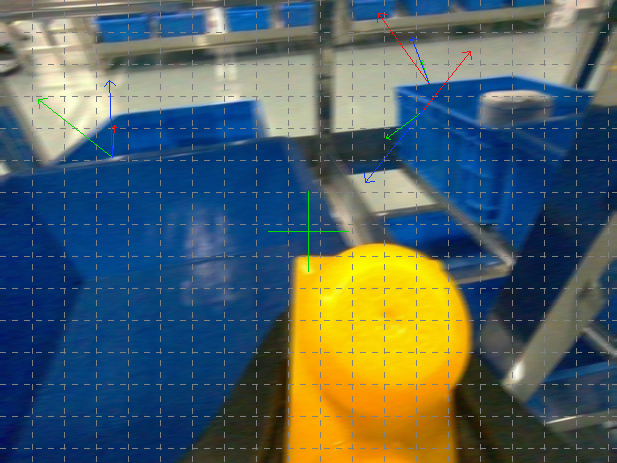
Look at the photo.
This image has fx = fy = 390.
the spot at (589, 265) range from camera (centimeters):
19
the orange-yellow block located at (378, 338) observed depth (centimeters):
6
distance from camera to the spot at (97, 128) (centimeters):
75
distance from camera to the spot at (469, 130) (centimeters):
63
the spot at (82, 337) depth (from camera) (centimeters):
47
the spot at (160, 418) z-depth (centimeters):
39
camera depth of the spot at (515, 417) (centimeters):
6
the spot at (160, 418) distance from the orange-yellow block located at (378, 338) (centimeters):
40
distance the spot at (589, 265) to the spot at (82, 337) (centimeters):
51
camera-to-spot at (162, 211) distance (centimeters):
52
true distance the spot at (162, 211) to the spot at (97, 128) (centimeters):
36
